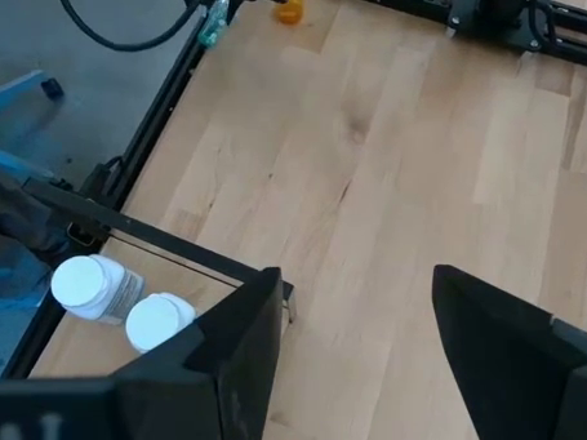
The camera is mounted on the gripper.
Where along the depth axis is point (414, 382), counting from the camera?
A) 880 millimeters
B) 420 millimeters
B)
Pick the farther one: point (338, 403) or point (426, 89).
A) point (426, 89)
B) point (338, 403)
A)
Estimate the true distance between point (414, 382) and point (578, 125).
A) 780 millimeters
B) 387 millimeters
B)
